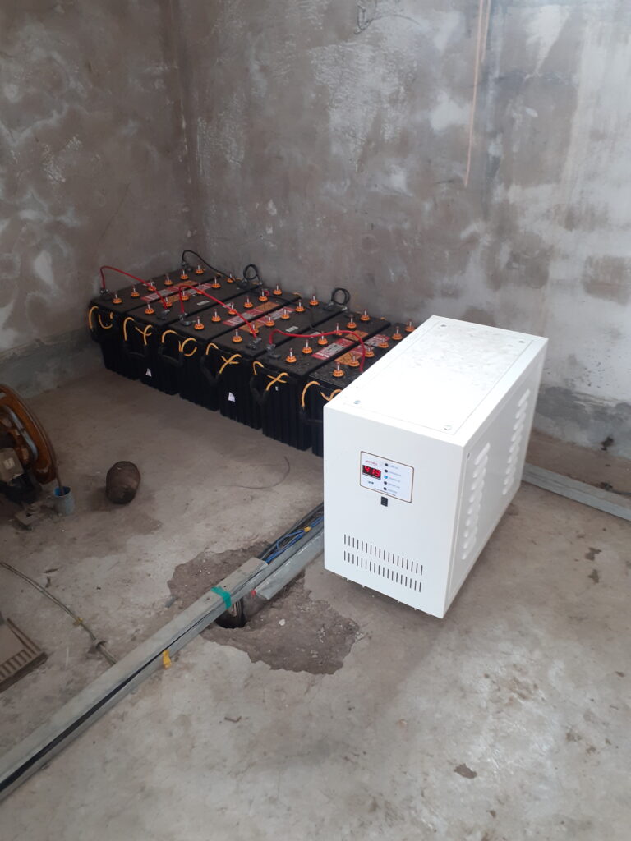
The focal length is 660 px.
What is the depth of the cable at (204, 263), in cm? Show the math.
Edge pixels: (181, 255), (233, 280)
Physical span ≈ 22.7 cm
Apparent span = √((233 - 181)² + (280 - 255)²) = 58 px
Distance from the camera = focal length · physical span / apparent span = 660 · 22.7 / 58 = 258.3 cm
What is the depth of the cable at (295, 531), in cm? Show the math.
Edge pixels: (261, 560), (323, 508)
Physical span ≈ 20.2 cm
Apparent span = √((323 - 261)² + (560 - 508)²) = 81 px
Distance from the camera = focal length · physical span / apparent span = 660 · 20.2 / 81 = 164.6 cm
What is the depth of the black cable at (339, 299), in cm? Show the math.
Edge pixels: (344, 287), (336, 310)
Physical span ≈ 8.1 cm
Apparent span = √((344 - 336)² + (310 - 287)²) = 24 px
Distance from the camera = focal length · physical span / apparent span = 660 · 8.1 / 24 = 222.8 cm
